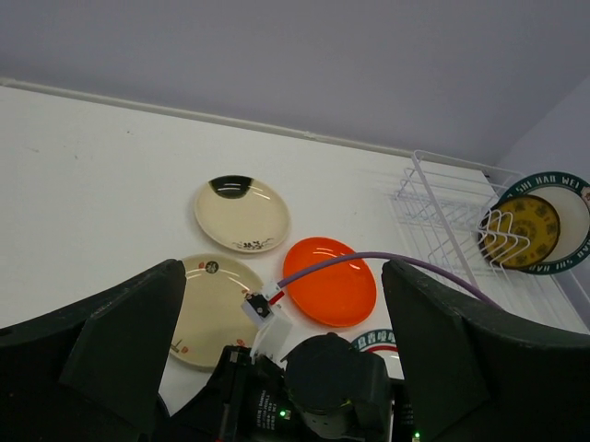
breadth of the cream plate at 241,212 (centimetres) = 15
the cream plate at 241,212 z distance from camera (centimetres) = 56
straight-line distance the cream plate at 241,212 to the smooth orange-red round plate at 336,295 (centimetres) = 19
